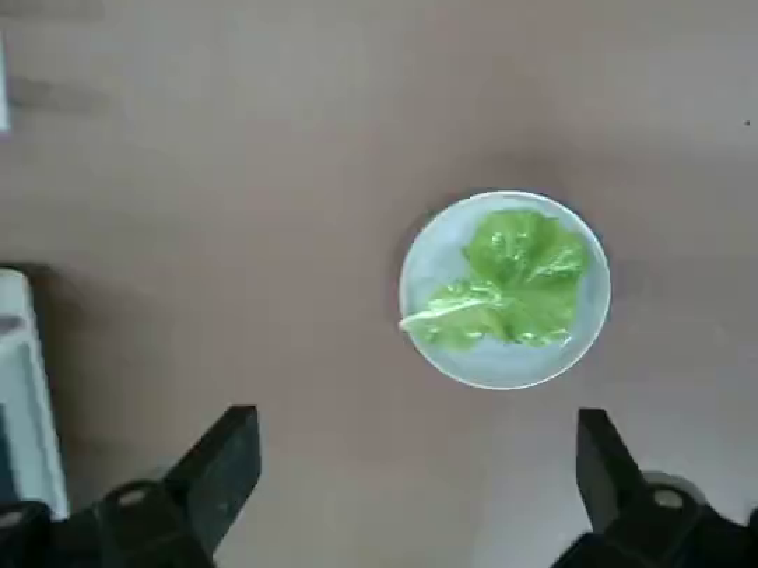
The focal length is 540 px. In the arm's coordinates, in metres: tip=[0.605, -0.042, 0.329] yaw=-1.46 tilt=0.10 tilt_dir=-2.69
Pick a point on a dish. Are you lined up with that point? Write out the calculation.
Dish: at (504, 377)
Going straight down, the gripper lands at: (434, 218)
Offset right in the picture ≈ 0.063 m
Offset up in the picture ≈ -0.150 m
Picture right, in the arm's axes = (cos(yaw), sin(yaw)) = (cos(-1.46), sin(-1.46)) = (0.111, -0.994)
Picture up, in the arm's axes = (-sin(yaw), cos(yaw)) = (0.994, 0.111)
Move = offset right * picture right + offset up * picture up = 0.063 * (0.111, -0.994) + (-0.150) * (0.994, 0.111) = (-0.142, -0.079) m
Target = tip + move = (0.605, -0.042) + (-0.142, -0.079) = (0.463, -0.121) m
Length of the move = sqrt((-0.142)^2 + (-0.079)^2) = 0.162 m
Lined up (within 0.02 m)? 0.162 >= 0.02, so no
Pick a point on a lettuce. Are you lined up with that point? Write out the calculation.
Lettuce: at (511, 279)
Going straight down, the gripper lands at: (434, 218)
Offset right in the picture ≈ 0.067 m
Offset up in the picture ≈ -0.056 m
Picture right, in the arm's axes = (cos(yaw), sin(yaw)) = (cos(-1.46), sin(-1.46)) = (0.111, -0.994)
Picture up, in the arm's axes = (-sin(yaw), cos(yaw)) = (0.994, 0.111)
Move = offset right * picture right + offset up * picture up = 0.067 * (0.111, -0.994) + (-0.056) * (0.994, 0.111) = (-0.048, -0.073) m
Target = tip + move = (0.605, -0.042) + (-0.048, -0.073) = (0.557, -0.115) m
Length of the move = sqrt((-0.048)^2 + (-0.073)^2) = 0.087 m
Lined up (within 0.02 m)? 0.087 >= 0.02, so no
